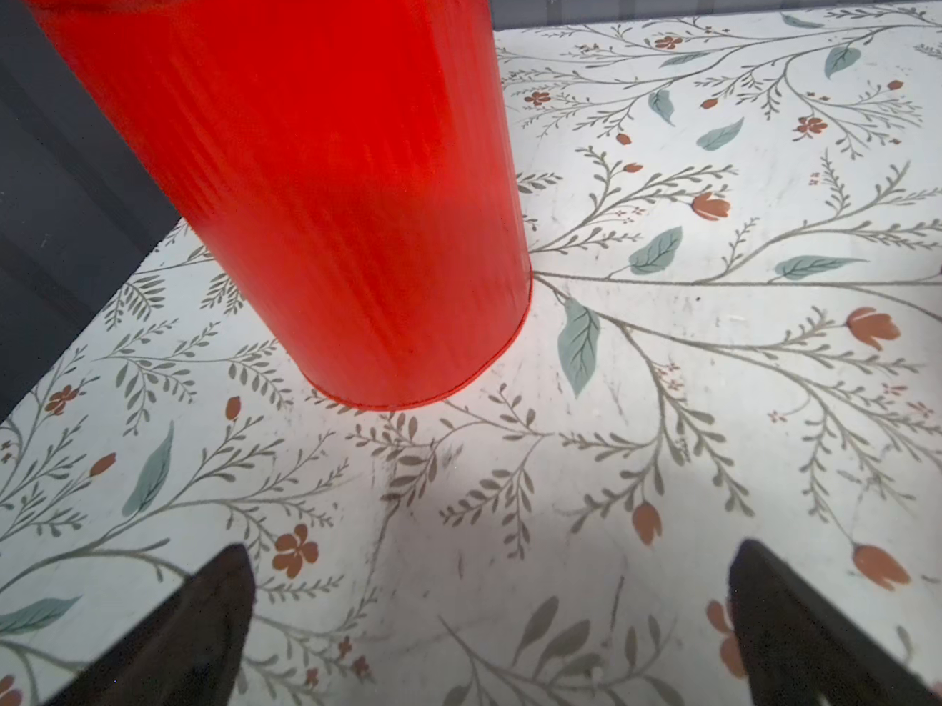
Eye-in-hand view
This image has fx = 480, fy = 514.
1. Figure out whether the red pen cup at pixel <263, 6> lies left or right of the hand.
Left for the red pen cup at pixel <263, 6>.
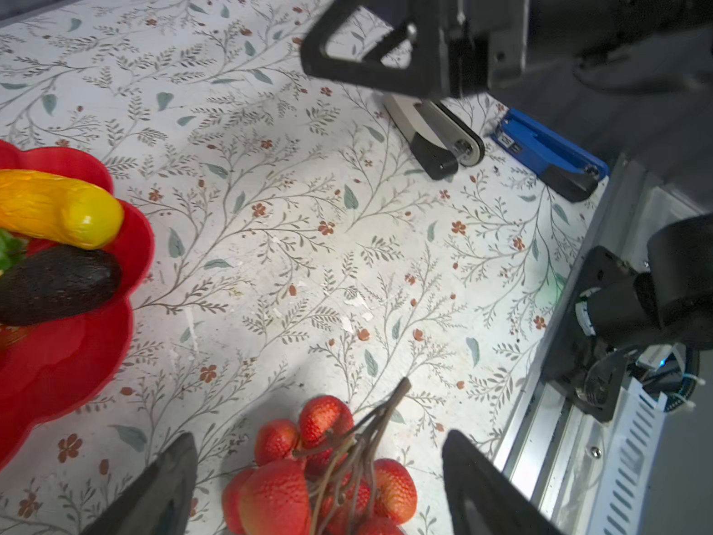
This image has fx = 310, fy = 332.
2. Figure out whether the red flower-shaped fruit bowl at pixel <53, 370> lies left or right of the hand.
Left for the red flower-shaped fruit bowl at pixel <53, 370>.
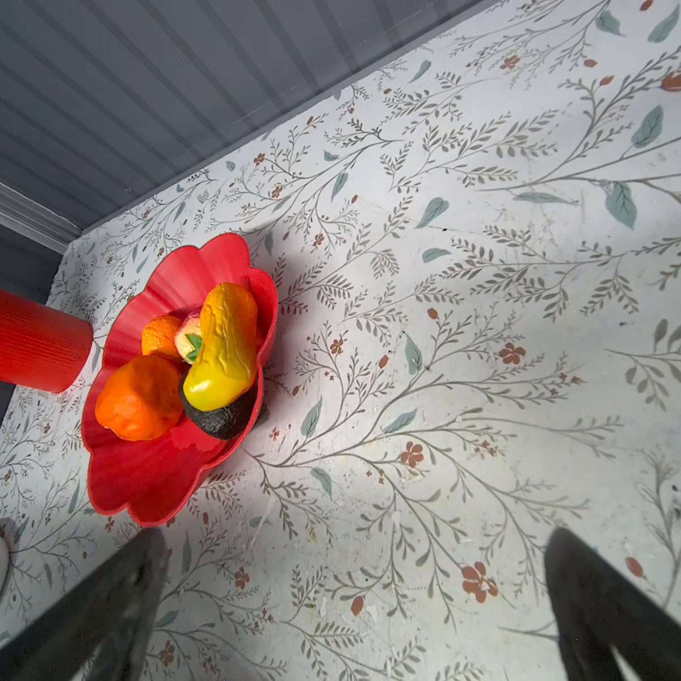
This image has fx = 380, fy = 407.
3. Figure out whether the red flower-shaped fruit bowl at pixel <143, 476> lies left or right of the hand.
Left for the red flower-shaped fruit bowl at pixel <143, 476>.
